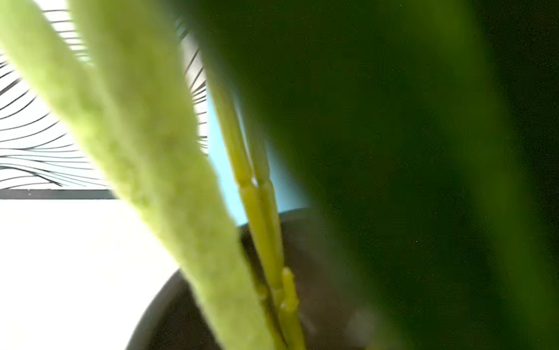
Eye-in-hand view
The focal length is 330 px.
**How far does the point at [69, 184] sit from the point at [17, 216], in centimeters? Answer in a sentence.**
The direct distance between the point at [17, 216] and the point at [69, 184] works out to 6.8 cm.

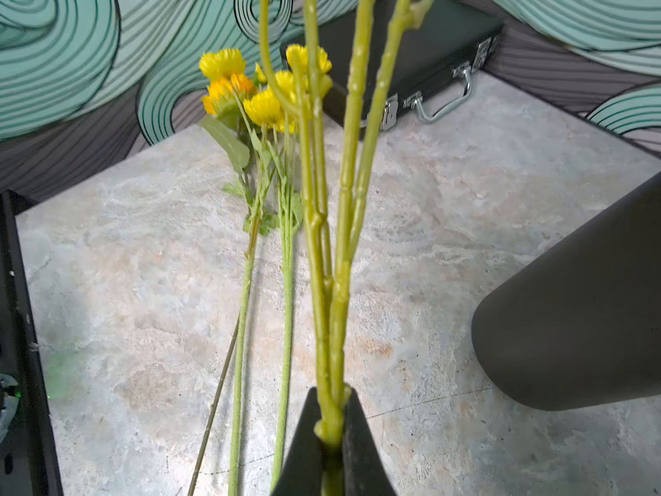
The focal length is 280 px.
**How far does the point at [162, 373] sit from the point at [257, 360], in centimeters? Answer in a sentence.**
The direct distance between the point at [257, 360] and the point at [162, 373] works out to 9.5 cm.

